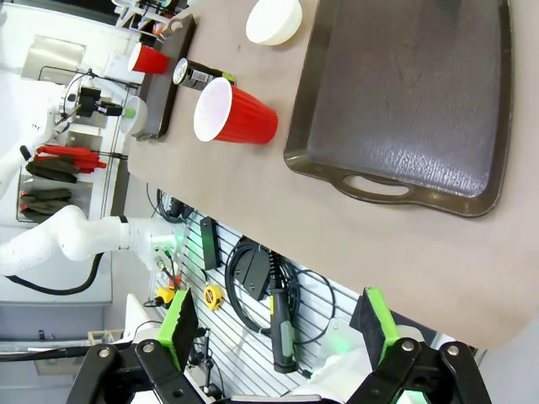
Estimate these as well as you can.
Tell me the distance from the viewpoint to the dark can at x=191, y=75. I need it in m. 0.506 metres
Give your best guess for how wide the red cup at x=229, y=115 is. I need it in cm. 7.8 centimetres
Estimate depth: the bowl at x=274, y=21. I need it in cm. 43.7 centimetres
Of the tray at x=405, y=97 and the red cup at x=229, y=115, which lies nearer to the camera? the tray
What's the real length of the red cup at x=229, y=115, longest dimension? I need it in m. 0.130 metres
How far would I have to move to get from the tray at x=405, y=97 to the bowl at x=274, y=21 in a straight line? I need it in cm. 26.2 centimetres
